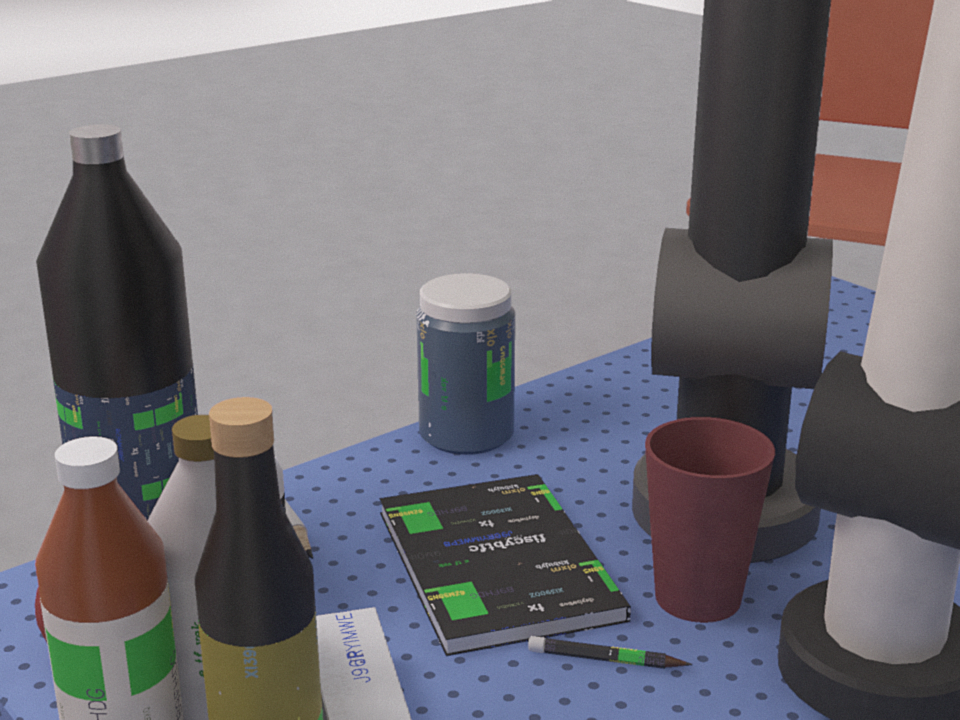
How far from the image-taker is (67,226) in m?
0.824

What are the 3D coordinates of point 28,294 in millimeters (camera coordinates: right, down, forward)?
(-1071, -155, 3281)

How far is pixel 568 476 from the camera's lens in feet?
3.526

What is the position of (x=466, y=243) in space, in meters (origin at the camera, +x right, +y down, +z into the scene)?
(-0.035, -0.303, 3.599)

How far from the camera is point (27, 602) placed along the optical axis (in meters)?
0.921

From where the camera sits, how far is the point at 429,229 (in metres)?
3.700

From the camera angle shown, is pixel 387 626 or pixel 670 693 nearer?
pixel 670 693

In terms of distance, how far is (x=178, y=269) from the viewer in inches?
33.62

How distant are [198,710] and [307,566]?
0.140 m

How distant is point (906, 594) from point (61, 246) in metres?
0.532

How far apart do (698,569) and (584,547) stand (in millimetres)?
104

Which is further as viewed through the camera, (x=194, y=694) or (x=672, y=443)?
(x=672, y=443)

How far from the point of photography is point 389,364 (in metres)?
2.916

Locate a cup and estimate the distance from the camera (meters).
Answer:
(704, 512), 0.854 meters

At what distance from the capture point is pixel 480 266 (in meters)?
3.446

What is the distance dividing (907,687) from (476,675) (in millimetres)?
253

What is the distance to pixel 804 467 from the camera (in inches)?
30.44

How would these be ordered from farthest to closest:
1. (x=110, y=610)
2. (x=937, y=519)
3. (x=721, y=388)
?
(x=721, y=388) > (x=937, y=519) > (x=110, y=610)
